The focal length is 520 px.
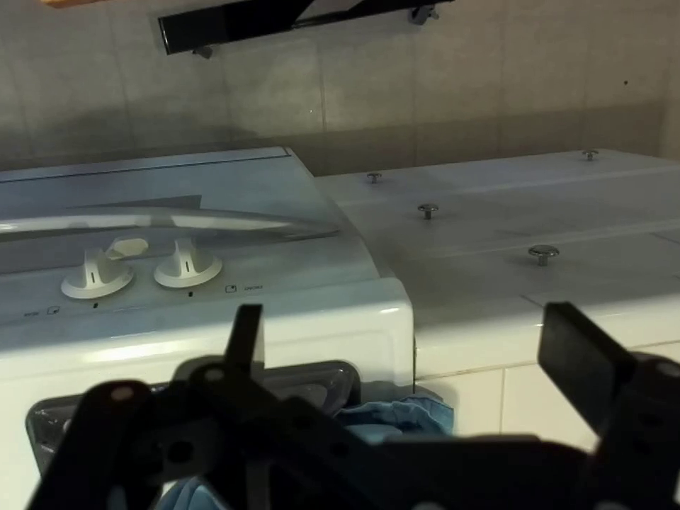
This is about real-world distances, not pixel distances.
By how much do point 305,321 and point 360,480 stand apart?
0.343 metres

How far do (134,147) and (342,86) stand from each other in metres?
0.559

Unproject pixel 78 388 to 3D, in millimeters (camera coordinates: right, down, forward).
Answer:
(-208, 106, 401)

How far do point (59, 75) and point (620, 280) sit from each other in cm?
126.8

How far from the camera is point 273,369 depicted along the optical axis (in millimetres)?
424

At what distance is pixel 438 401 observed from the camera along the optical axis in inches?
17.61

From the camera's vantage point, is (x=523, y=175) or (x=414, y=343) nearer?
(x=414, y=343)

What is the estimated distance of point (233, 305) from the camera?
428 millimetres

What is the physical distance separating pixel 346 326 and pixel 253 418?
0.332 meters

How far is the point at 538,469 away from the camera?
0.091 m

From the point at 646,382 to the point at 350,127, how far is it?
1.320 metres

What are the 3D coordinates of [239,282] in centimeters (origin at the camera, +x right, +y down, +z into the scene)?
(-9.0, 2.4, 46.0)

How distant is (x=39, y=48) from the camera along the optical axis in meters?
1.198

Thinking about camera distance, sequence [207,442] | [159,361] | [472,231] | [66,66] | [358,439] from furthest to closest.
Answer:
1. [66,66]
2. [472,231]
3. [159,361]
4. [207,442]
5. [358,439]

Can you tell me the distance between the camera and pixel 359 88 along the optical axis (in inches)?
53.35

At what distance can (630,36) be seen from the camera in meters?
1.431

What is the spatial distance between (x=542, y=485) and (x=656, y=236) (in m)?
0.661

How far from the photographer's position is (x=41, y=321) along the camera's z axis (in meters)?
0.412

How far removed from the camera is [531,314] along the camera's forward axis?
0.472 m

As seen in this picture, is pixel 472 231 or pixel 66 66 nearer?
pixel 472 231

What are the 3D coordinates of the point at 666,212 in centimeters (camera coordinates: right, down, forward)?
(44.3, -5.8, 74.0)

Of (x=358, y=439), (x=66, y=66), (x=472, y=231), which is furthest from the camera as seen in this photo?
(x=66, y=66)

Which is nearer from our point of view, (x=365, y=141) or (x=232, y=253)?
(x=232, y=253)
